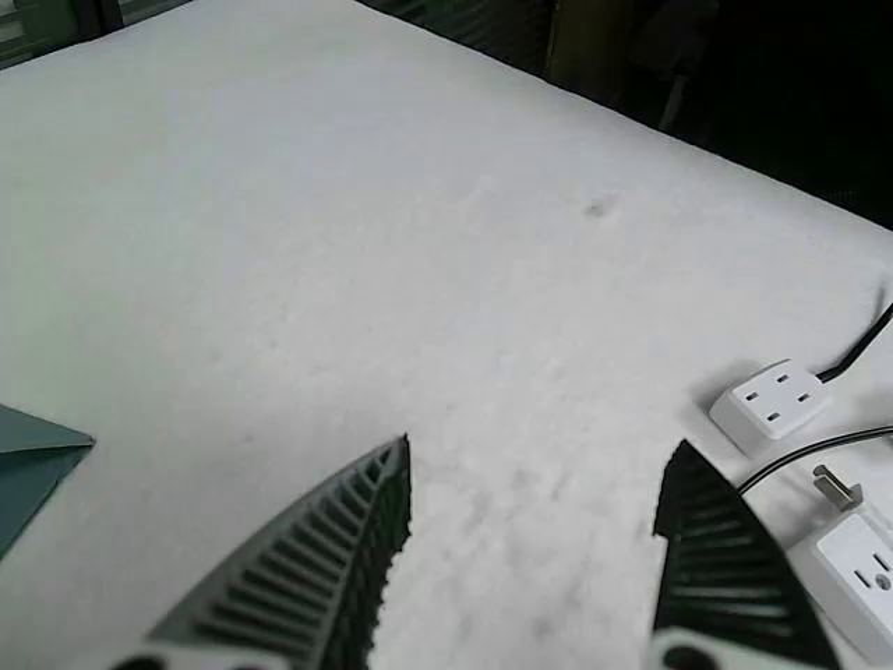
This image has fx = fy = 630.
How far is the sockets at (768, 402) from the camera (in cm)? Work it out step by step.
Physical size ~ 2.7 cm
Edge pixels: (750, 380), (792, 431)
Size in pixels = sqrt((792 - 750)**2 + (431 - 380)**2) = 66 px
Distance = focal length * physical size / size in pixels = 630 * 2.7 / 66 = 25.8 cm
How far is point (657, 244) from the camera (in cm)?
36.3
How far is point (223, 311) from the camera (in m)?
0.29
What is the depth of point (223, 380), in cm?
26.8
